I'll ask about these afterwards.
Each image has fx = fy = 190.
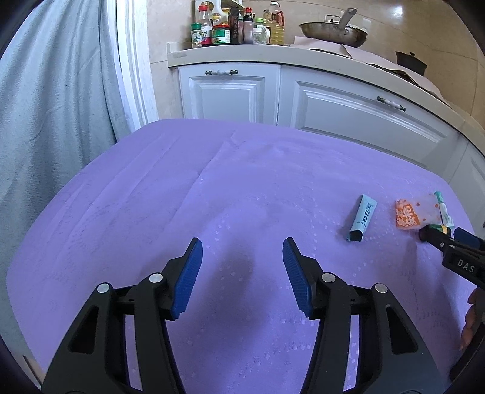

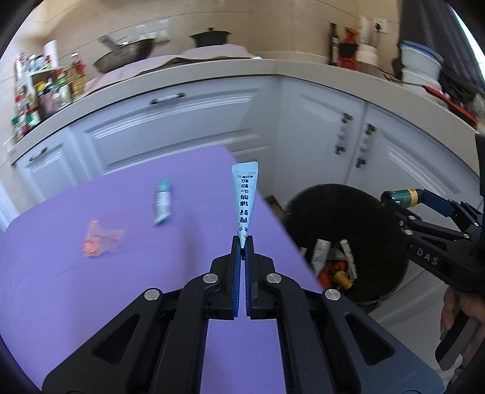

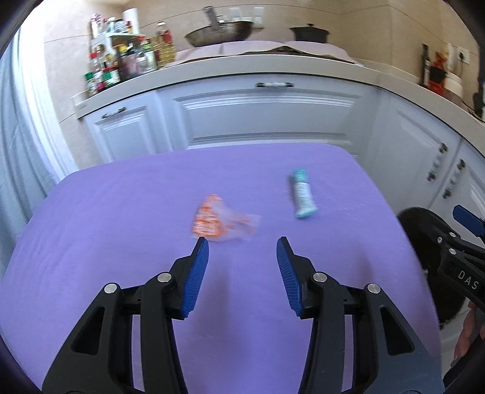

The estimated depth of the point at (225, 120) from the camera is 604mm.
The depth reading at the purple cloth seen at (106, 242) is 199mm.
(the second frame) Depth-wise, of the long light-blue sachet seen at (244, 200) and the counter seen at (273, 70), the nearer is the long light-blue sachet.
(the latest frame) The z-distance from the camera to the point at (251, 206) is 234mm.
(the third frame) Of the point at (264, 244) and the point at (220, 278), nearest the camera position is the point at (220, 278).
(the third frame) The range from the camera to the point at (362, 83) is 474mm.
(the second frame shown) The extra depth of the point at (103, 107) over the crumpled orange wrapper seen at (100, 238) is 231mm.
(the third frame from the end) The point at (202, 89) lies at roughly 607mm from the camera.
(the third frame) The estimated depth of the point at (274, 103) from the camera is 560mm.
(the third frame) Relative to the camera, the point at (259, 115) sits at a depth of 592mm.
